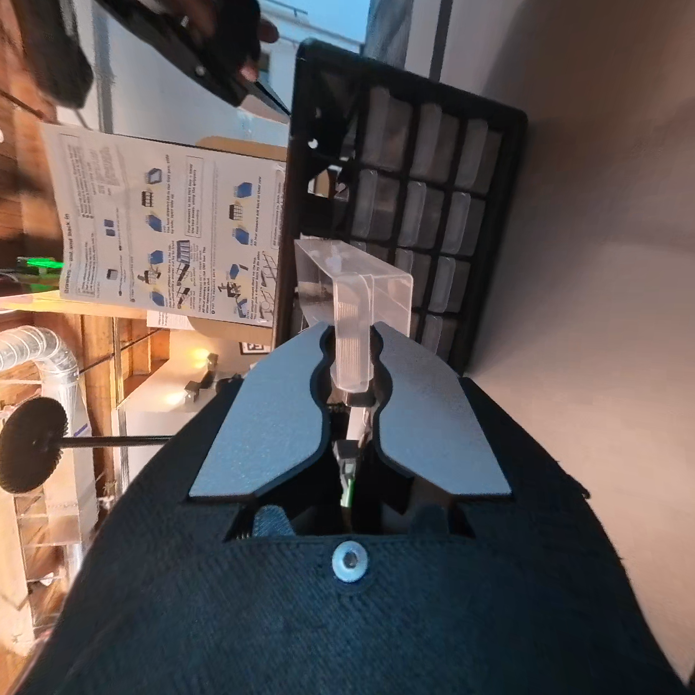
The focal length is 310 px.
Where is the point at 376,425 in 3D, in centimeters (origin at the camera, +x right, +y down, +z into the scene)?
(0.7, 2.0, 7.8)

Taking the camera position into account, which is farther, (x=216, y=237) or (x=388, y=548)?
(x=216, y=237)

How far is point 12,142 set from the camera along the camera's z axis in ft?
10.077

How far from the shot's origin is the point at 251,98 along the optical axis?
241 mm

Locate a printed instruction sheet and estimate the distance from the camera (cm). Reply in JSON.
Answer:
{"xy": [164, 227], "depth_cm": 54.5}

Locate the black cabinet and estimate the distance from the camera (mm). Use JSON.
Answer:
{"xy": [499, 120], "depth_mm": 276}

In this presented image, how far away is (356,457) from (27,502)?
14.223ft

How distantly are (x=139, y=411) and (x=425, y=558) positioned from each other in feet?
18.578

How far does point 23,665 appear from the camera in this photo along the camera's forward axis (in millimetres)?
3157

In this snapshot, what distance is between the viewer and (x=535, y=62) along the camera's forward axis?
28.7 centimetres

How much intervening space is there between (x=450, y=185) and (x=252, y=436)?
302 millimetres

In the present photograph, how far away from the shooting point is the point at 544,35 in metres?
0.279

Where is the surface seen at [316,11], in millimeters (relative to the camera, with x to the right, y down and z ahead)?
(-392, -4191, 3881)

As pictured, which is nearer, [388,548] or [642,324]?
[388,548]

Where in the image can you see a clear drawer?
[355, 271]

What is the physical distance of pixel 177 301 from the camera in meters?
0.577

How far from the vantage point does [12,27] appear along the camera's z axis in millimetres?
2945

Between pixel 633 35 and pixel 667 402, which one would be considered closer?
pixel 667 402

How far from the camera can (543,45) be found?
27.9cm

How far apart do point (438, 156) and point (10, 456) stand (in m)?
1.843
